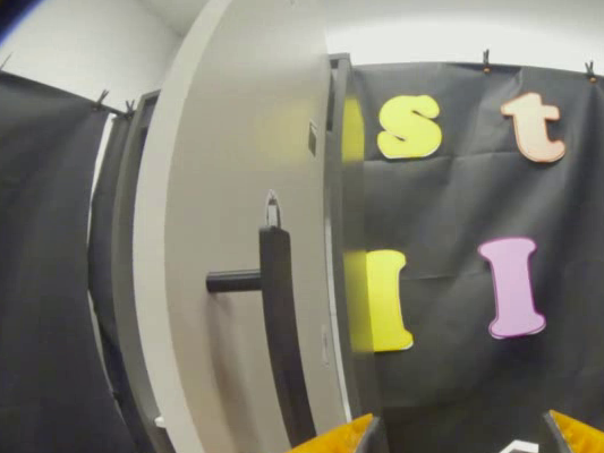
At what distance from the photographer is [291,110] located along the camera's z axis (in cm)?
33.9

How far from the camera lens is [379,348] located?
2.725 ft

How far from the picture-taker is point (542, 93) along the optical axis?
0.897 meters

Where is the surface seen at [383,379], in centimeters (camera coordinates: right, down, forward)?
(18.3, 43.4, 82.0)

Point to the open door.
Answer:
[229,305]

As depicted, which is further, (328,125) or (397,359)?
(397,359)

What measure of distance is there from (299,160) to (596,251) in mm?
827

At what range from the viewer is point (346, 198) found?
521mm

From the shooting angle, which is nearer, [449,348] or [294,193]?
[294,193]

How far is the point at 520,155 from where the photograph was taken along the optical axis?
0.864 meters

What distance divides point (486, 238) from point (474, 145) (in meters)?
0.316

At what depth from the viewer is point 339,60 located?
1.798ft

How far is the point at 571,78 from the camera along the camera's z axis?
872 mm

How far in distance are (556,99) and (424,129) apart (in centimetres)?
44.6

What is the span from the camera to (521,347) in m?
0.732

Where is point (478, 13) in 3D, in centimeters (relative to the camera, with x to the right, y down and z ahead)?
(50.3, -90.8, 100.0)

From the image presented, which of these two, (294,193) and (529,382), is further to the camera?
(529,382)

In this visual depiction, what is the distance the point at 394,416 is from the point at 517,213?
69.6cm
